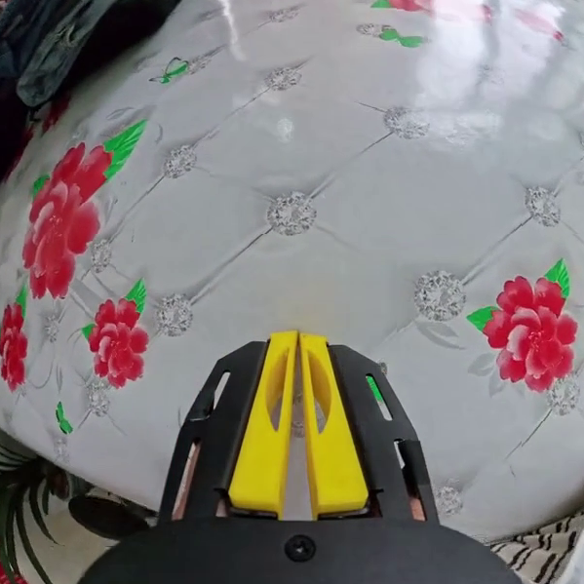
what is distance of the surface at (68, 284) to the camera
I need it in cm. Approximately 23.7 cm.
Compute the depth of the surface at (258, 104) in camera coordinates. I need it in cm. Approximately 21.0 cm.
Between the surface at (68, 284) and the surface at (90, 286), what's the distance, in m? Approximately 0.042 m.
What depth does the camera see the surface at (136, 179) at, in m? Approximately 0.229 m.
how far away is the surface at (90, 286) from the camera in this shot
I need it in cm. Approximately 22.7 cm.
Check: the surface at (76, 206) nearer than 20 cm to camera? No.
